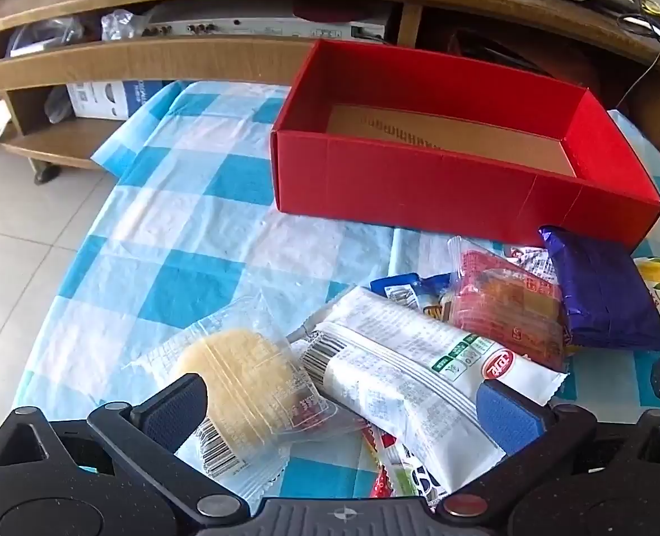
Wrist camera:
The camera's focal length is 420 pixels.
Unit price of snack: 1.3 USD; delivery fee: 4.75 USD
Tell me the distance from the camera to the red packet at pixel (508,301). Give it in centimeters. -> I'd estimate 20.8 cm.
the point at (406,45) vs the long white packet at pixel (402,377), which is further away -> The more distant is the point at (406,45).
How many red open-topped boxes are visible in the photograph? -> One box
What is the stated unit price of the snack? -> The stated unit price of the snack is 1.3 USD.
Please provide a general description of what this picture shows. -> A gripper with blue-padded fingers is positioned before an assortment of packaged snacks and an empty red box on a blue-and-white checked cloth, with wooden shelving behind.
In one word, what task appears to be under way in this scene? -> Packing
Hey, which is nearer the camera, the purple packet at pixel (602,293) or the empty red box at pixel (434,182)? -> I'd say the purple packet.
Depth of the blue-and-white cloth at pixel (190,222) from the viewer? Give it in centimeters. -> Depth: 28.5 cm.
